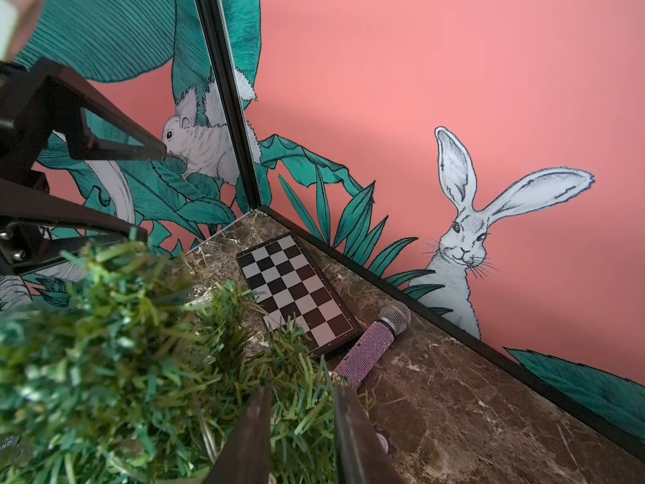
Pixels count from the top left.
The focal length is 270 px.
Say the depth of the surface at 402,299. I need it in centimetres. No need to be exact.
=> 55
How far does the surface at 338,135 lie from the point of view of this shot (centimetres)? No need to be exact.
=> 48
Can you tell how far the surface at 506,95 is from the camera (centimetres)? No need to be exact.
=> 32
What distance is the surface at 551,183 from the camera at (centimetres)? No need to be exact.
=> 33
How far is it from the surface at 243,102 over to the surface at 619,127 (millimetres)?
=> 596
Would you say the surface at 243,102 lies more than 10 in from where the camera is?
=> Yes.
